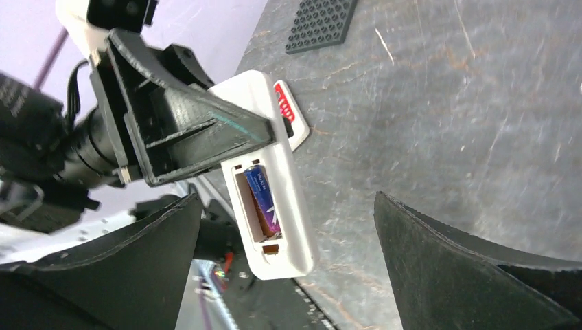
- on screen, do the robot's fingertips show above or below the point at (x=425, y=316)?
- above
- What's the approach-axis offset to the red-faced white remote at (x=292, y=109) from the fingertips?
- 26.7 centimetres
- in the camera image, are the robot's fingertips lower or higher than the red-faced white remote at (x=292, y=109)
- lower
